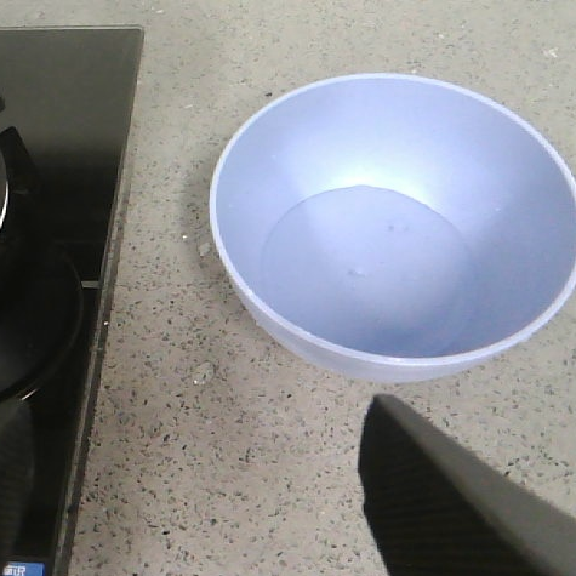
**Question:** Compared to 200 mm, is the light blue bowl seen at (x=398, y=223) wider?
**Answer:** No

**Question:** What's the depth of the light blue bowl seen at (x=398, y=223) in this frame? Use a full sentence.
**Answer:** The depth of the light blue bowl seen at (x=398, y=223) is 314 mm.

